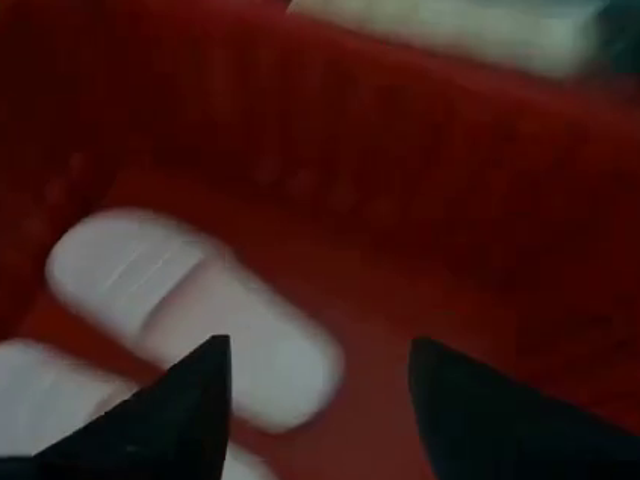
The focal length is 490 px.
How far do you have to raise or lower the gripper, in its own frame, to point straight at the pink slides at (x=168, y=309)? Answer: Down: 89 millimeters
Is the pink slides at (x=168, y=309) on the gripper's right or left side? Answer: Left
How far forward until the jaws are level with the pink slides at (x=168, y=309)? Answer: Approximately 233 millimeters
